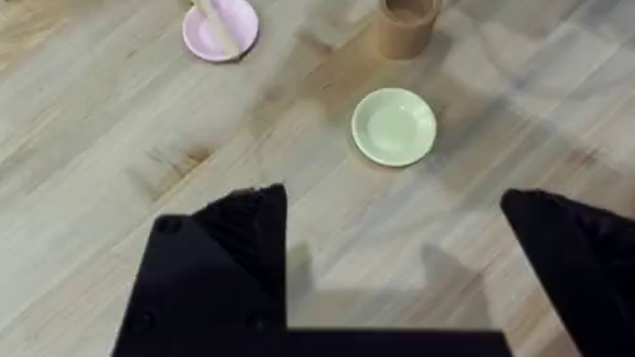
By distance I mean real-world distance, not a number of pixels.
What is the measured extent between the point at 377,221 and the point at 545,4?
0.291 metres

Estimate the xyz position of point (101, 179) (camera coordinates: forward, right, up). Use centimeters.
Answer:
(45.3, -21.0, -0.1)

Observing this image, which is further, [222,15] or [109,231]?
[222,15]

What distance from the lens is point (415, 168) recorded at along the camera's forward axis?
18.03 inches

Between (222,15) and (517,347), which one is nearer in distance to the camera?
(517,347)

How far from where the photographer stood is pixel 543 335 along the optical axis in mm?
419

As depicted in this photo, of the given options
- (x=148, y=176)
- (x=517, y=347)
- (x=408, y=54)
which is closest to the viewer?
(x=517, y=347)

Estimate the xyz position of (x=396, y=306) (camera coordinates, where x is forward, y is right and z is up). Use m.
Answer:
(0.424, 0.068, -0.111)

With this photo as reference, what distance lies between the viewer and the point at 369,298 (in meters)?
0.426

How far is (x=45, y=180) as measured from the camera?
452mm

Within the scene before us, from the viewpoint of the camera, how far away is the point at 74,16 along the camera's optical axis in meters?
0.503

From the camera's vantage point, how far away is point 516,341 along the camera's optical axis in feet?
1.374

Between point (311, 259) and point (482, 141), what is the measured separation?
0.649ft

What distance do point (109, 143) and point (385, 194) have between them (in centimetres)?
27.4

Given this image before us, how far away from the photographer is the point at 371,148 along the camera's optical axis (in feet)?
1.493

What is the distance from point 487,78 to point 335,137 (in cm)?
16.4

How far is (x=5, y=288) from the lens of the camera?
424 mm

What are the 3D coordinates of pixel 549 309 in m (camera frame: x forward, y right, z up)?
(0.425, 0.197, -0.111)

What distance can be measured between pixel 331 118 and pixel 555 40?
24.2 centimetres

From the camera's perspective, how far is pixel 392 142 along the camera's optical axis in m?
0.460

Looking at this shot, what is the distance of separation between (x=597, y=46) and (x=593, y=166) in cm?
12.8

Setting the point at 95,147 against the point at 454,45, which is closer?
the point at 95,147

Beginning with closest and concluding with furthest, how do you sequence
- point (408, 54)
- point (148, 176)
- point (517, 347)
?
point (517, 347) < point (148, 176) < point (408, 54)
